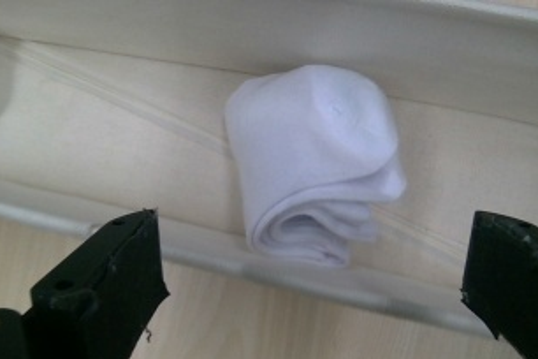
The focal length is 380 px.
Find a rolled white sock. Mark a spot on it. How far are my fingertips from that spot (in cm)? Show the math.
Where the fingertips would meet: pixel (312, 236), depth ≈ 11.4 cm
Rolled white sock: pixel (312, 159), depth ≈ 18.9 cm
Forward = object depth - fingertip depth = 18.9 - 11.4 = 7.5 cm
Right of the fingertips ≈ 0.6 cm
Down from the fingertips ≈ -3.3 cm
Total distance = √(forward² + right² + down²) = √(7.5² + 0.6² + (-3.3)²) = 8.2 cm
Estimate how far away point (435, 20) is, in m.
0.134
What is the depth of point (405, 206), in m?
0.215
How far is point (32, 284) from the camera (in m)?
0.250
